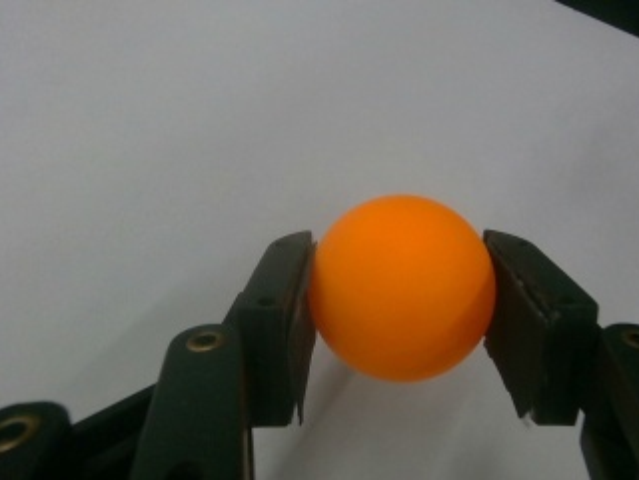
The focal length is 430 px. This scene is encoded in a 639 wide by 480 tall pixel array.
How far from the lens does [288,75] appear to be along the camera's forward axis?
0.215m

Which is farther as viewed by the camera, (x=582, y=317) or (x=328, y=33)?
(x=328, y=33)

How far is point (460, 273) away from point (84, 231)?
134mm

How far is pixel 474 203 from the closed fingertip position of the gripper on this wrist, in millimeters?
85

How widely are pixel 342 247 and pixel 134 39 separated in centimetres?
19.9

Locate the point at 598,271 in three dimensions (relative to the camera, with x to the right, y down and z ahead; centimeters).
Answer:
(11.2, 1.3, 16.5)

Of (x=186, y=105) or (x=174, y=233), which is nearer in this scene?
(x=174, y=233)

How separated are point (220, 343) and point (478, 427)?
3.85 inches

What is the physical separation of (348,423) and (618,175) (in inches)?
7.00

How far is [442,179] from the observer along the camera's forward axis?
7.29 inches

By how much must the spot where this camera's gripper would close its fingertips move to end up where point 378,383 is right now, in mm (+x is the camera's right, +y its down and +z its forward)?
(-1, 38, 21)

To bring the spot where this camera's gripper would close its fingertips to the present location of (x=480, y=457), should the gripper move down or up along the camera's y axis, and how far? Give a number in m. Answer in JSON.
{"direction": "down", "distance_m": 0.057}

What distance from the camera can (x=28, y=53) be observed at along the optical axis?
0.205m

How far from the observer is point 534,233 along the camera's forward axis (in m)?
0.173

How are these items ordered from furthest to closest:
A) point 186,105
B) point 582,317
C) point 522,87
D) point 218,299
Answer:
point 522,87 → point 186,105 → point 218,299 → point 582,317

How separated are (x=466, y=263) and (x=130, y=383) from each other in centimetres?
10.3

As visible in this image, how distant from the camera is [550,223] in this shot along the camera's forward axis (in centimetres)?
17.7

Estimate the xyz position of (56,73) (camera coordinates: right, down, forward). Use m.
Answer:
(-0.115, -0.074, 0.199)

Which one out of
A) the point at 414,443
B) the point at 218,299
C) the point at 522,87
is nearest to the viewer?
the point at 414,443

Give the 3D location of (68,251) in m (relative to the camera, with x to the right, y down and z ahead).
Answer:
(-0.083, 0.004, 0.150)

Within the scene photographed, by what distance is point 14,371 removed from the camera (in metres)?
0.127

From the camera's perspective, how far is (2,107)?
184 millimetres

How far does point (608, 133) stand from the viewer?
0.710ft

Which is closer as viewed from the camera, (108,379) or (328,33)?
(108,379)

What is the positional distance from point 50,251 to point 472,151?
0.173 meters

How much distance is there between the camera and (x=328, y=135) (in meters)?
0.194

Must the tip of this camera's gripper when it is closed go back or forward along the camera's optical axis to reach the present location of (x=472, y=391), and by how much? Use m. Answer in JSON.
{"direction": "forward", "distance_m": 0.022}
